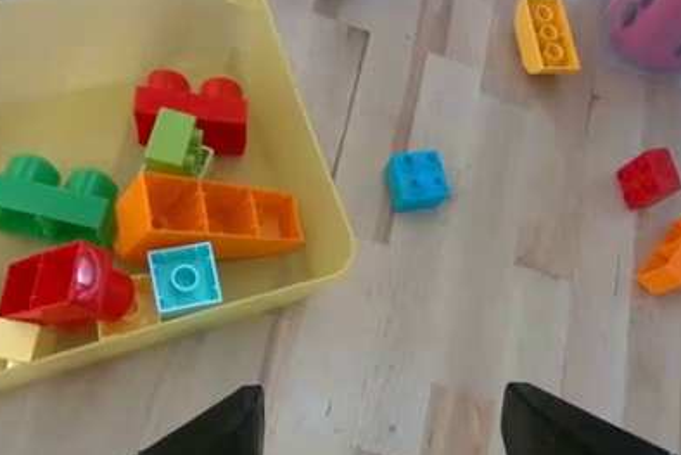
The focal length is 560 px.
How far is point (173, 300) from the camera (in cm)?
28.3
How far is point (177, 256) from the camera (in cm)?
28.7
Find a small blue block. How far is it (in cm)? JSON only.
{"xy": [182, 265], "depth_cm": 28.8}
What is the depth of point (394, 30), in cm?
40.5
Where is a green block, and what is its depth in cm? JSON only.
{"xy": [31, 208], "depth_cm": 28.9}
